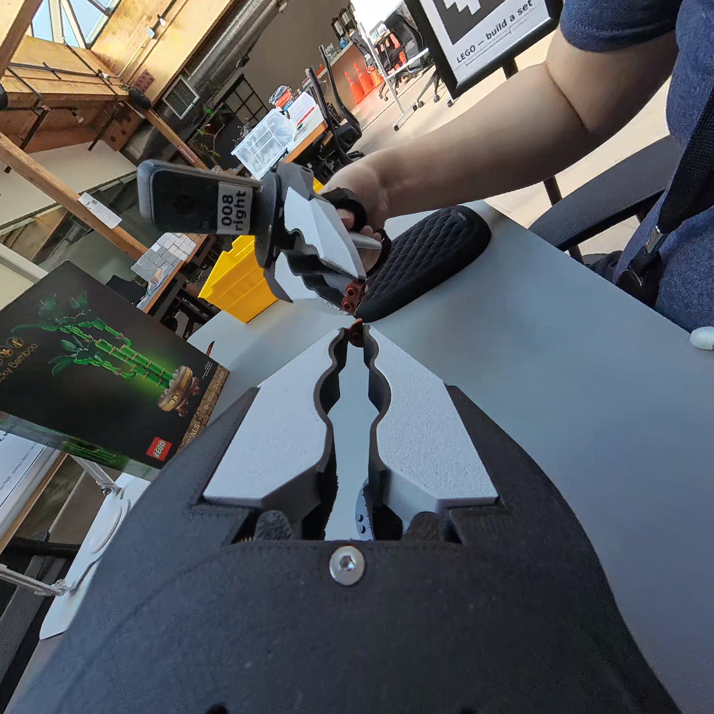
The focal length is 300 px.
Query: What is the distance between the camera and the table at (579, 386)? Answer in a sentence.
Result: I'd estimate 0.2 meters.
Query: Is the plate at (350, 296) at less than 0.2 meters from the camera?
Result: yep
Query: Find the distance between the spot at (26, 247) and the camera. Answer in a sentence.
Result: I'd estimate 4.3 meters.
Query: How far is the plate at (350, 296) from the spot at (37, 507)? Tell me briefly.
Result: Best guess: 4.9 meters.
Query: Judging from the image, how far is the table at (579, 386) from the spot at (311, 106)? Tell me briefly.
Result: Around 4.0 meters.
